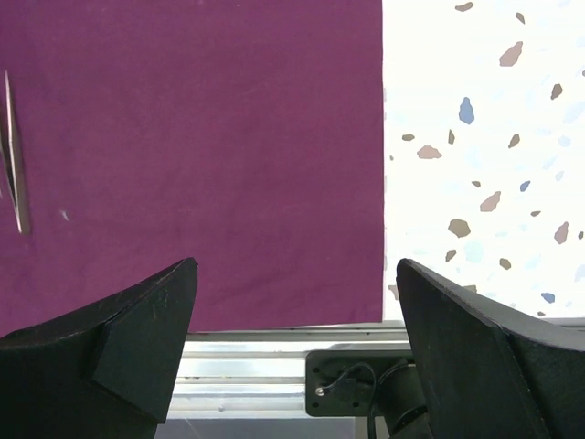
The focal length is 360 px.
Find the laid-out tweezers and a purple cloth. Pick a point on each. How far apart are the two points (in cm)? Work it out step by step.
Laid-out tweezers: at (9, 139), depth ≈ 29.2 cm
Purple cloth: at (206, 130), depth ≈ 29.3 cm
Difference across the image ≈ 16.2 cm
Depth difference = 29.3 - 29.2 = 0.1 cm
Total distance = √(difference across the image² + depth difference²) = √(16.2² + 0.1²) = 16.2 cm
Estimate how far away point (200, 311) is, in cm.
33.5
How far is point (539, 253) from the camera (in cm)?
32.6
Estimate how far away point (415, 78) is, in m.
0.287
